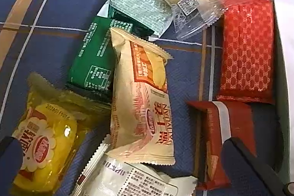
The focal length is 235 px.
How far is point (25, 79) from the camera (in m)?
0.234
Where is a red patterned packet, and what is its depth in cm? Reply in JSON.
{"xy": [247, 46], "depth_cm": 20.1}
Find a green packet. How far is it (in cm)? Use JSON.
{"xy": [93, 58], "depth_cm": 20.9}
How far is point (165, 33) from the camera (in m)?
0.241
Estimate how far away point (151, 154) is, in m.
0.168
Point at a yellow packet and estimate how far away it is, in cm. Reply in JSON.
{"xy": [45, 149], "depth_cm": 17.2}
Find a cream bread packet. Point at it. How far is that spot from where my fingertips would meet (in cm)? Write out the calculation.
Where the fingertips would meet: pixel (120, 132), depth ≈ 13.1 cm
Cream bread packet: pixel (142, 107), depth ≈ 16.8 cm
Forward = object depth − fingertip depth = 16.8 − 13.1 = 3.7 cm
Right of the fingertips ≈ 1.6 cm
Down from the fingertips ≈ -0.8 cm
Total distance = √(forward² + right² + down²) = √(3.7² + 1.6² + (-0.8)²) = 4.1 cm
